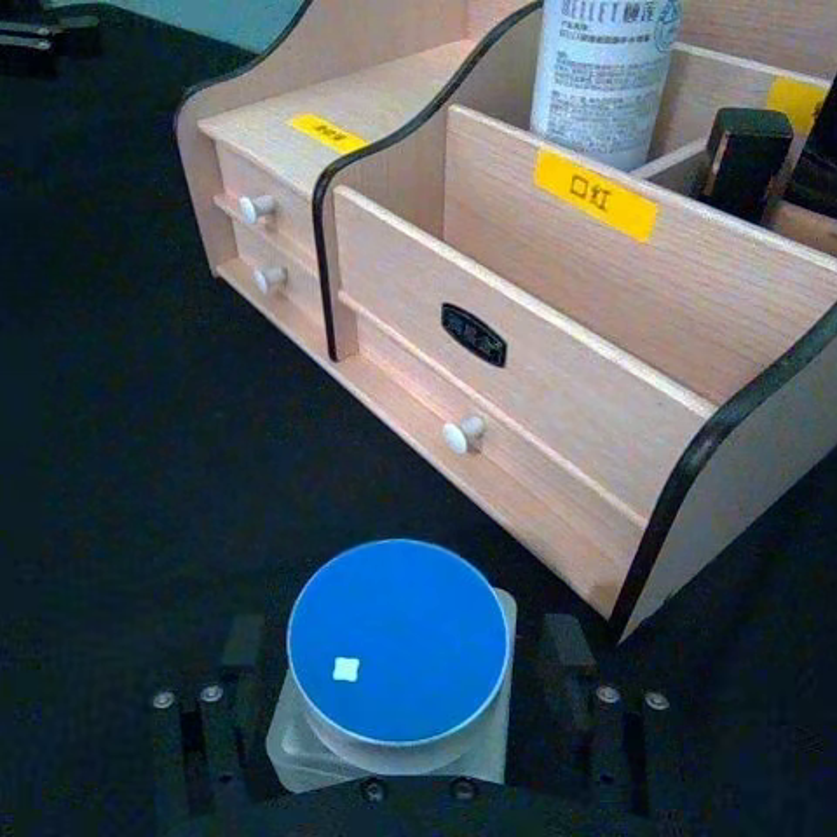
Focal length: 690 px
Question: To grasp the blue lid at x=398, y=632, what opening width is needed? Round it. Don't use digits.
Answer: five centimetres

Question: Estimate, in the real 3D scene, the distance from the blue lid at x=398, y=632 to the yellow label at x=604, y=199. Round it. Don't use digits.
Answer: sixteen centimetres

